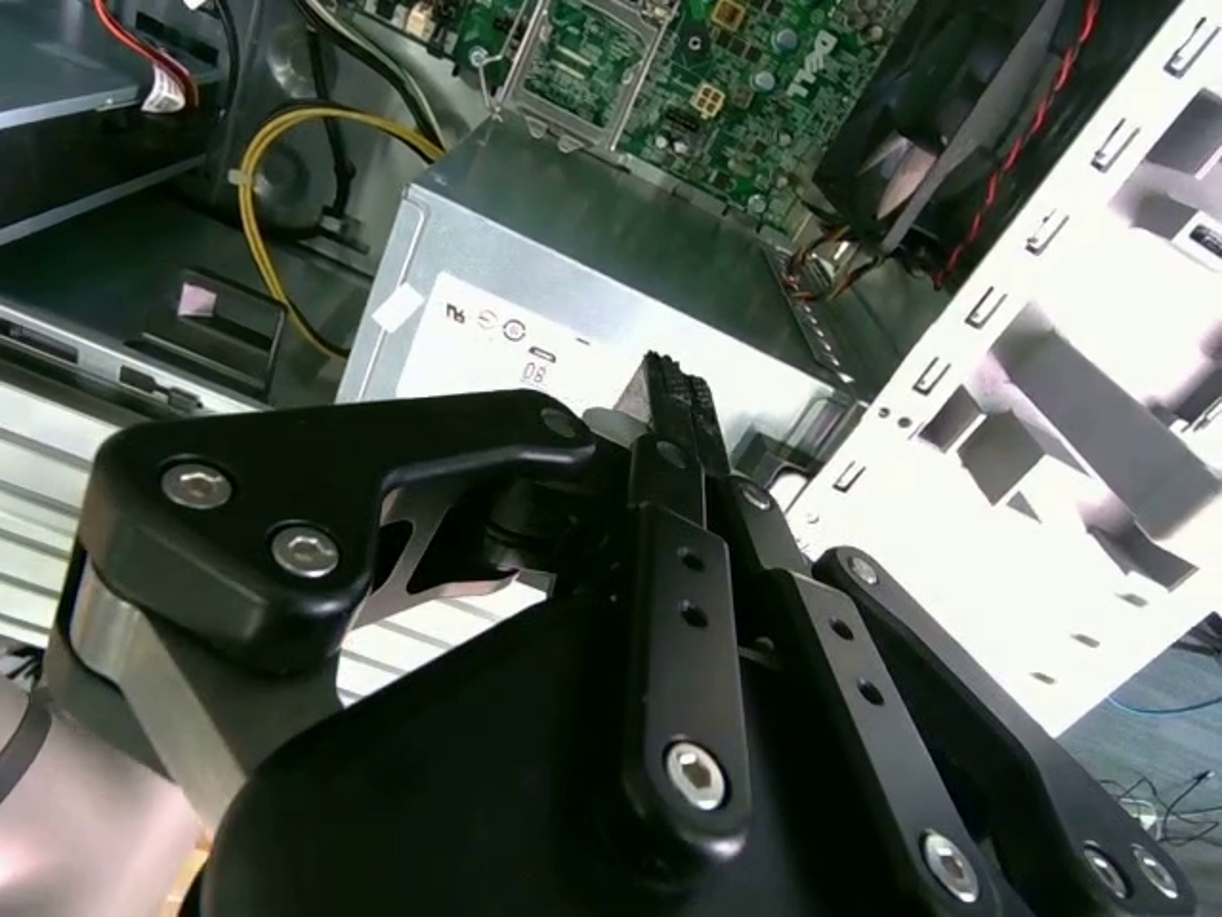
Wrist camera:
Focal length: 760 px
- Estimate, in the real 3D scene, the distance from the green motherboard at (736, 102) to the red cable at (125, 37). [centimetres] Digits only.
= 22.1
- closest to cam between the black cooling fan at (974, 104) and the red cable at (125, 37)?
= black cooling fan
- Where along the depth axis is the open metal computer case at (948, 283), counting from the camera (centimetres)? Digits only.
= 20.3
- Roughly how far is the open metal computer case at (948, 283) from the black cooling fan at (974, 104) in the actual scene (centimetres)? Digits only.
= 4.5
